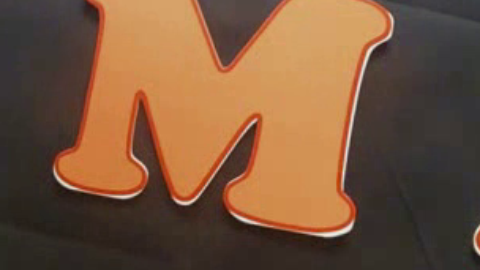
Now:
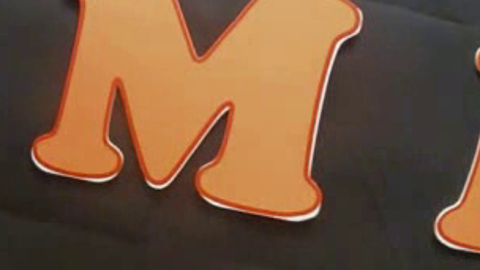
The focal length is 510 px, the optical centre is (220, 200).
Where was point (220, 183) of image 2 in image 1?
[249, 198]
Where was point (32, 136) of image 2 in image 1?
[54, 151]
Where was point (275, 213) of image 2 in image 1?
[307, 229]
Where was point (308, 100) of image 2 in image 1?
[339, 109]
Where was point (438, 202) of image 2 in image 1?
[476, 214]
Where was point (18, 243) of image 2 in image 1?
[42, 261]
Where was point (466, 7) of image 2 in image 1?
out of view
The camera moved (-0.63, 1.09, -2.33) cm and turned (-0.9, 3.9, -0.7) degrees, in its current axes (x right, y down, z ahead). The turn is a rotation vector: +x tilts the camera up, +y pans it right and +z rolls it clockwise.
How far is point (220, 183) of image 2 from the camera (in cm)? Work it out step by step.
In image 1: (249, 198)
Lens distortion: small
With the camera's turn undone = (249, 198) rotated by (0.9, -3.9, 0.7) degrees = (214, 190)
Parallax in y = 190 − 183 = 7 px, too small to triangulate
Estimated depth ≈ 59.7 cm
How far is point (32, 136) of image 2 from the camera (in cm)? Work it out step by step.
In image 1: (54, 151)
Lens distortion: too large to triangulate
Estimated depth ≈ 60.6 cm
